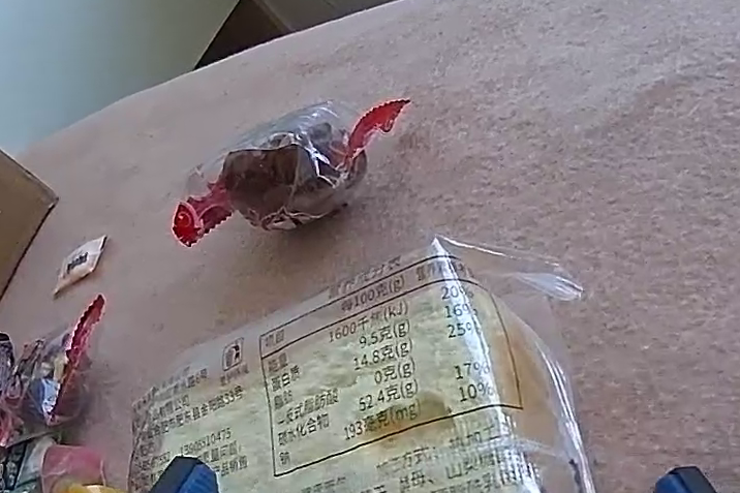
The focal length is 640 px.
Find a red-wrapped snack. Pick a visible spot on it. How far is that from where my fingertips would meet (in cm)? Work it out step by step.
Where the fingertips would meet: pixel (432, 476), depth ≈ 12.9 cm
Red-wrapped snack: pixel (288, 172), depth ≈ 18.7 cm
Forward = object depth - fingertip depth = 18.7 - 12.9 = 5.8 cm
Right of the fingertips ≈ -4.3 cm
Down from the fingertips ≈ -7.5 cm
Total distance = √(forward² + right² + down²) = √(5.8² + (-4.3)² + (-7.5)²) = 10.4 cm
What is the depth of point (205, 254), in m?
0.240
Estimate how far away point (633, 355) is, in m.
0.133
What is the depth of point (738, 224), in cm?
13.3
